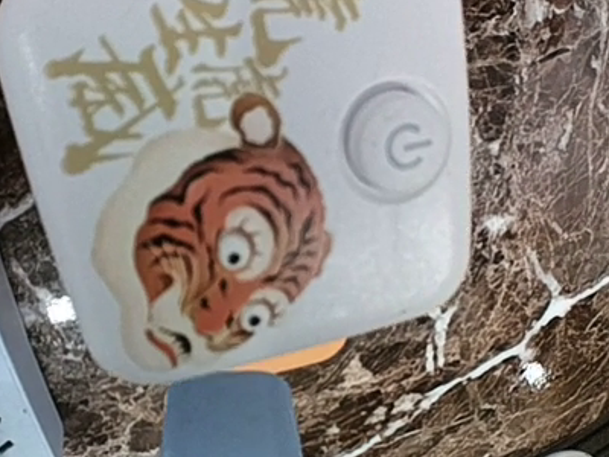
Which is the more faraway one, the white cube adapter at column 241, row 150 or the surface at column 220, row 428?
The farther one is the surface at column 220, row 428.
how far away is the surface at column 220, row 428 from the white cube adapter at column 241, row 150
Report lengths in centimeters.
The distance is about 6 cm.
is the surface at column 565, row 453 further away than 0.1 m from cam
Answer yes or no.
Yes.
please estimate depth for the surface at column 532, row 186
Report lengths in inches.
About 8 in from the camera.
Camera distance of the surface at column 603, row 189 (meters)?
0.21 m, roughly.
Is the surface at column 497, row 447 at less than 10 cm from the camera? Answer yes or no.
No.
